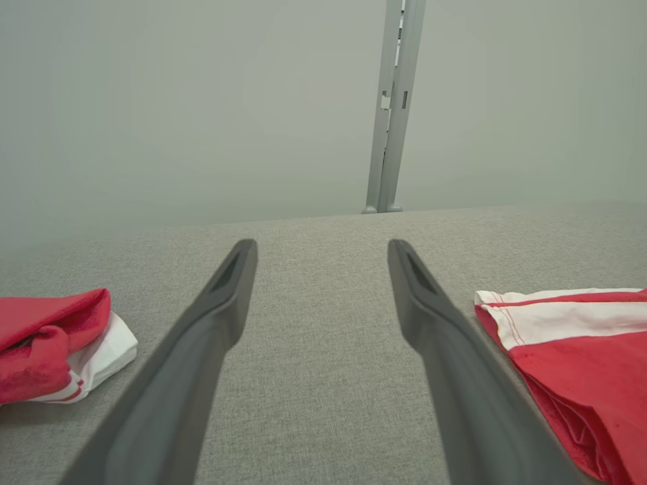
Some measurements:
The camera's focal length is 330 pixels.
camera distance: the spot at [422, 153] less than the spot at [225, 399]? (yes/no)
no
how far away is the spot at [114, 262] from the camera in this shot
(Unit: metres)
0.346 metres
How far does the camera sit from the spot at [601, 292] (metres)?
0.321 metres
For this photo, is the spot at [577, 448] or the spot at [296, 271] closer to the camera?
the spot at [577, 448]
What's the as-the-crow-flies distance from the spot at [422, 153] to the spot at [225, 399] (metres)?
0.692 metres
